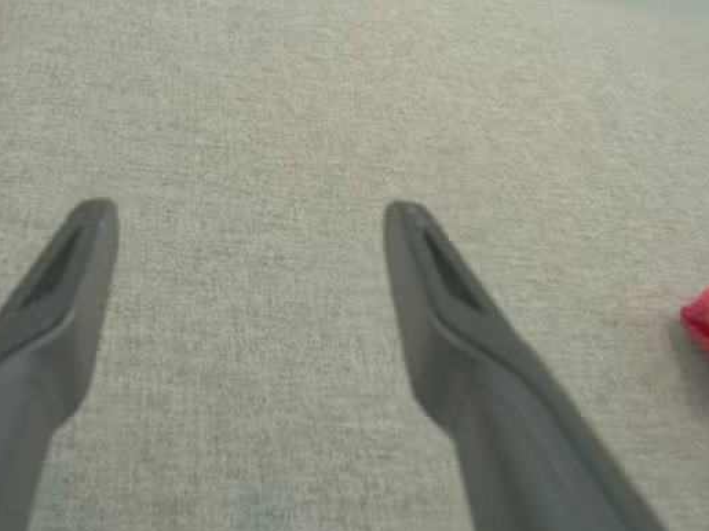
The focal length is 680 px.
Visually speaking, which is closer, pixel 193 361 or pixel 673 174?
pixel 193 361

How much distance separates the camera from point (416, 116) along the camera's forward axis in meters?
0.25

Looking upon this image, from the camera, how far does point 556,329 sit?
20.6cm

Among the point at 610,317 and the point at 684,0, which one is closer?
the point at 610,317

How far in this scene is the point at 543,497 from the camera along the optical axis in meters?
0.07

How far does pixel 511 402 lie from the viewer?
0.08 meters

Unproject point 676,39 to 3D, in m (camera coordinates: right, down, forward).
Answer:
(0.175, -0.125, 0.391)

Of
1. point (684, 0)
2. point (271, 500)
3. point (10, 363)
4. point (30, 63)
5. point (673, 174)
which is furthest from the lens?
point (684, 0)

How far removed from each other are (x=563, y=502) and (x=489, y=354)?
19 mm

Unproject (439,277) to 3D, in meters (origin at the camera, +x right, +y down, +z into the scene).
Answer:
(0.011, 0.001, 0.097)

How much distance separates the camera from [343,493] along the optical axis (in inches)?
6.10

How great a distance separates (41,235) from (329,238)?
0.265ft

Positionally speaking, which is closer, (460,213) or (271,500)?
(271,500)

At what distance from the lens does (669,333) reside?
22.2 cm

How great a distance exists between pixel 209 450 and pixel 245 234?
63 millimetres

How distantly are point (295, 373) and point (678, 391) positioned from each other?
0.11 m

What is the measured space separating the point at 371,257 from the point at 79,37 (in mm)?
133

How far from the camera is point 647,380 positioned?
20.6cm

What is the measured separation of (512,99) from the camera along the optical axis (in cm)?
28.4

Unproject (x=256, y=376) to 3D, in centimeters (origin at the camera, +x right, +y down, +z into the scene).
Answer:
(-2.3, 2.6, 16.4)

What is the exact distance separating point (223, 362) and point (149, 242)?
0.130 ft

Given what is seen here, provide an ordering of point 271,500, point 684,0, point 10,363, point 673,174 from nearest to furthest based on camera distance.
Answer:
point 10,363 → point 271,500 → point 673,174 → point 684,0

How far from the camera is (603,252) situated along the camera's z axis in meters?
0.23
